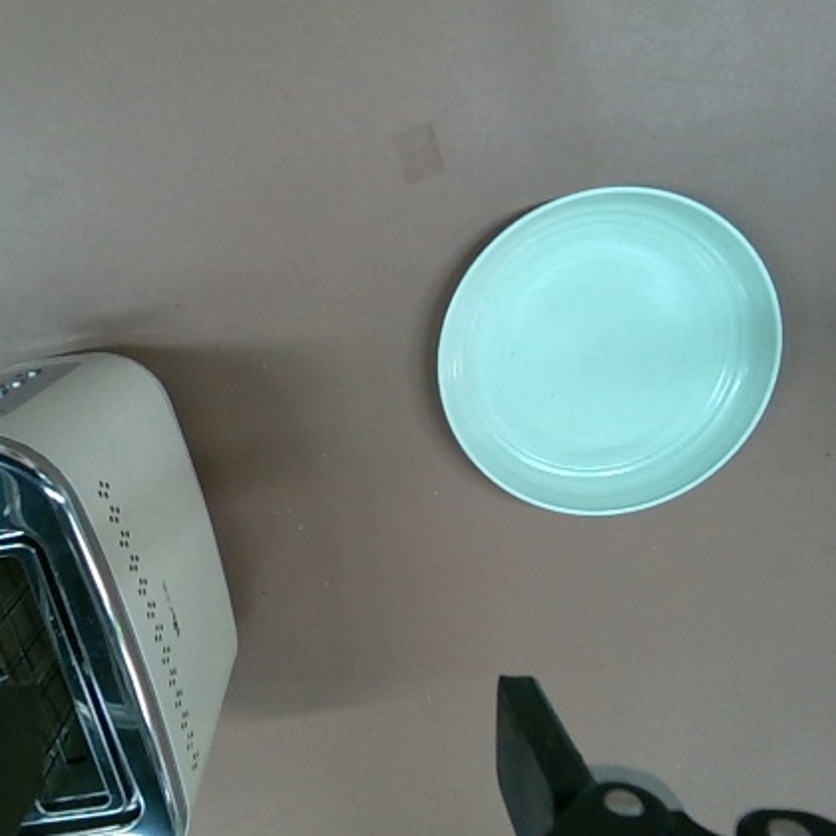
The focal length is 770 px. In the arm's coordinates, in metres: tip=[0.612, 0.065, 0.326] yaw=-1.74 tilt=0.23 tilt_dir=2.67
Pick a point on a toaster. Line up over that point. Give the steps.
Toaster: pixel (6, 588)
Spot straight below the gripper: (342, 341)
Error right in the image: about -0.155 m
Error up in the image: about -0.082 m
Image right, in the arm's axes = (cos(yaw), sin(yaw)) = (cos(-1.74), sin(-1.74)) = (-0.168, -0.986)
Image up, in the arm's axes = (-sin(yaw), cos(yaw)) = (0.986, -0.168)
Move = error right * image right + error up * image up = -0.155 * (-0.168, -0.986) + (-0.082) * (0.986, -0.168) = (-0.055, 0.167) m
New position = tip + move = (0.612, 0.065) + (-0.055, 0.167) = (0.557, 0.232) m
Length of the move = sqrt((-0.055)^2 + 0.167^2) = 0.176 m
Lined up to begin with (within 0.02 m)? 0.176 >= 0.02, so no
